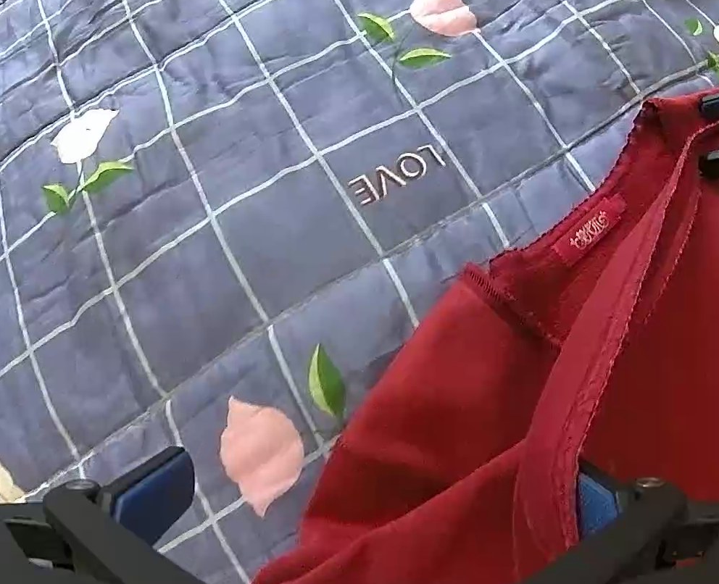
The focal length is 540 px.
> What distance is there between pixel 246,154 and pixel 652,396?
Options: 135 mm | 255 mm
255 mm
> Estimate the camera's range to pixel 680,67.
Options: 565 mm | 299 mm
299 mm
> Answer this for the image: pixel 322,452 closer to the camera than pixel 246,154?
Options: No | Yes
Yes
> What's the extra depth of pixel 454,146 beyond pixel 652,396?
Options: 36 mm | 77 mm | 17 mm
77 mm
